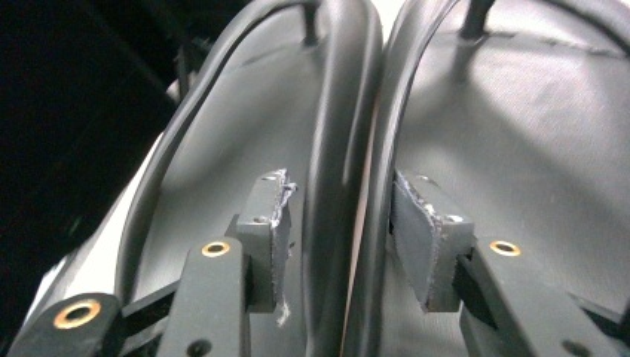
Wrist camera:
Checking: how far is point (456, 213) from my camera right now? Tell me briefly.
It's 74 mm away.

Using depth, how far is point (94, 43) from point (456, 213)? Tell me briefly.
The distance is about 1126 mm.

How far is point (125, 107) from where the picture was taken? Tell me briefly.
Looks like 979 mm.

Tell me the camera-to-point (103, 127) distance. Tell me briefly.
It's roughly 916 mm from the lens.

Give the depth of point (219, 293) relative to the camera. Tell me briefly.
57 mm from the camera.

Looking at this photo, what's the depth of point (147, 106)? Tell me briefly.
The depth is 1046 mm.

